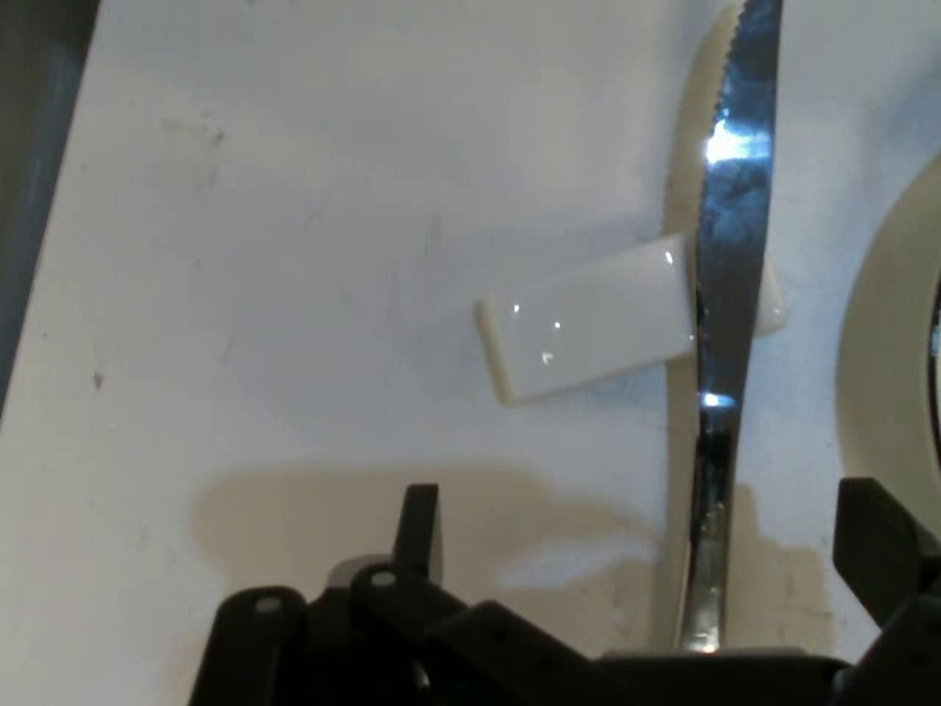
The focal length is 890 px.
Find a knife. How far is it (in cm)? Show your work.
Location: (740, 147)
Edges: (696, 322), (753, 327)
Size in the image = sqrt((753 - 696)**2 + (327 - 322)**2) = 57 px
Physical size ~ 1.4 cm
Depth = focal length * physical size / size in the image = 890 * 1.4 / 57 = 21.9 cm
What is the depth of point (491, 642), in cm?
10.6
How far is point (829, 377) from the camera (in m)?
0.24
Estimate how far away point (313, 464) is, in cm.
24.9
